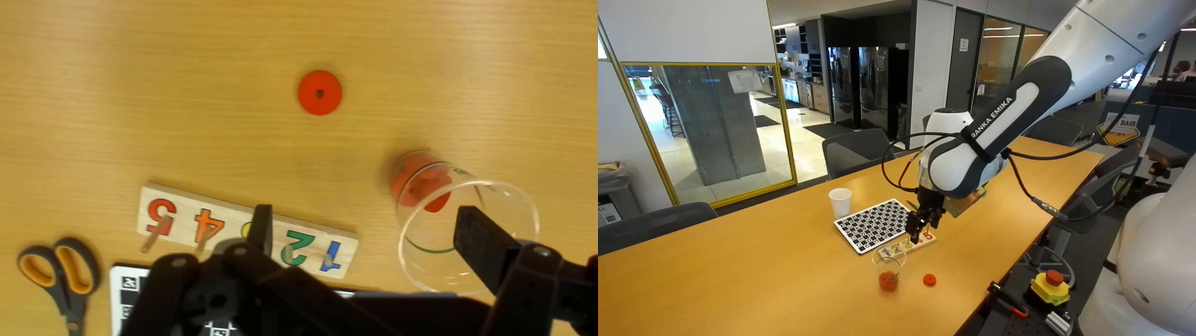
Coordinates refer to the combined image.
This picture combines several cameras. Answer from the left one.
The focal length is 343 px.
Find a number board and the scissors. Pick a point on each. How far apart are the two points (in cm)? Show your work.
Number board: pixel (233, 217), depth ≈ 33.3 cm
Scissors: pixel (73, 304), depth ≈ 37.1 cm
Offset across the image ≈ 20.6 cm
Depth offset = 37.1 − 33.3 = 3.8 cm
Straight-line distance = √(offset across the image² + depth offset²) = √(20.6² + 3.8²) = 20.9 cm
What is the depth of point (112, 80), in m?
0.286
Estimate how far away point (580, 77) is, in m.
0.286
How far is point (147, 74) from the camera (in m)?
0.284
